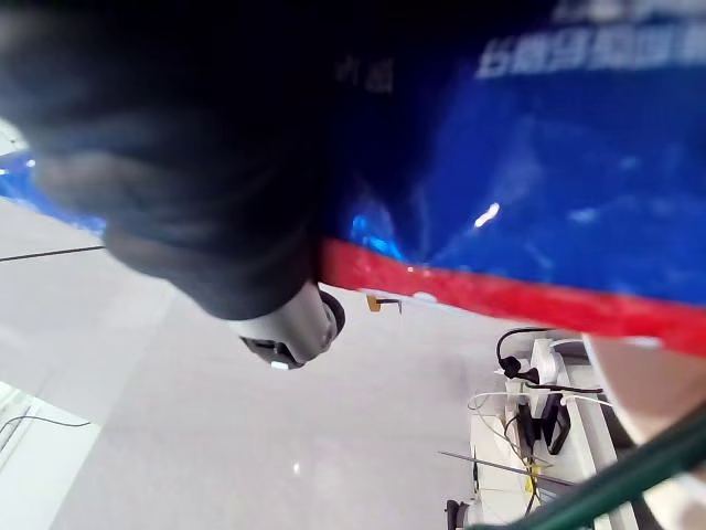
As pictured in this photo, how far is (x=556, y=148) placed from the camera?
0.06 m

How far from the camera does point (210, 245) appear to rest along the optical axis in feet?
0.23

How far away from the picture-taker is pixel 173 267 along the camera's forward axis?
0.236 ft

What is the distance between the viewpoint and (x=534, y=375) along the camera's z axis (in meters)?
0.86

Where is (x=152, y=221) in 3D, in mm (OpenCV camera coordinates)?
(-36, -10, 63)

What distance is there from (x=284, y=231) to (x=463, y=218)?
1.50 inches

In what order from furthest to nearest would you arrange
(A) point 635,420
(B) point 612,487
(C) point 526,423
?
1. (C) point 526,423
2. (A) point 635,420
3. (B) point 612,487

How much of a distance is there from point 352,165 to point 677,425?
0.10 m

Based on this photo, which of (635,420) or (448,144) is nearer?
(448,144)

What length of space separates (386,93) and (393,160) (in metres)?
0.01

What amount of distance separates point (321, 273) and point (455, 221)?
0.04 meters

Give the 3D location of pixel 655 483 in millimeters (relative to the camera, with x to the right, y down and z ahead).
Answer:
(73, 49, 78)

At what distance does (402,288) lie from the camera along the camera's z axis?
0.08 metres

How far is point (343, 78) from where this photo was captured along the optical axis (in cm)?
6.6

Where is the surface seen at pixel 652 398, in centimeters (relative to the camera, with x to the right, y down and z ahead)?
(11.4, 4.6, 12.3)

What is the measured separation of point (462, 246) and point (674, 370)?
4.43 inches

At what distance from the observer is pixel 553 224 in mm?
64

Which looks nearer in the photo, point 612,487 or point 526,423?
point 612,487

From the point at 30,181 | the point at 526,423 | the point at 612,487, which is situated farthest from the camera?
the point at 526,423

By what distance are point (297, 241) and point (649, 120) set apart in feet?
0.22

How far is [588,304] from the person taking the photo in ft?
0.22

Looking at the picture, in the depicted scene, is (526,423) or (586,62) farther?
(526,423)

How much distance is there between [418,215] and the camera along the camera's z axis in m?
0.07
